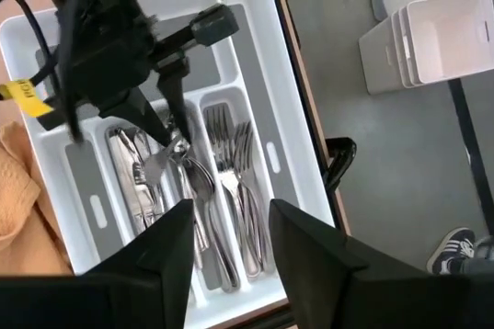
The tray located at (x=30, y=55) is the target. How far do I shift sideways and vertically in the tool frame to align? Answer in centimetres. 21.1 cm to the left; 5.5 cm up
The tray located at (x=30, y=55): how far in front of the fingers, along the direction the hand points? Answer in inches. 10.8 in
